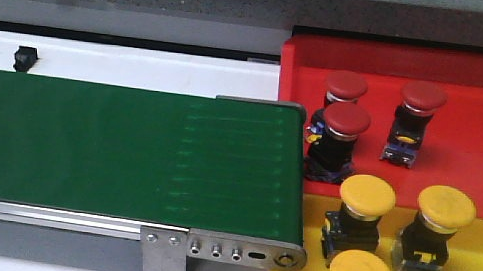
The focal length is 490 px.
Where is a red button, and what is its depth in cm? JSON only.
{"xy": [345, 118], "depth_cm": 40.5}
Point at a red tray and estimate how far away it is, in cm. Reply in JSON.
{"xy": [460, 155], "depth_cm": 48.9}
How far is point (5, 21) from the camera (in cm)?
63.3
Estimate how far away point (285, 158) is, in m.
0.38
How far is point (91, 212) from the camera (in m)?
0.34
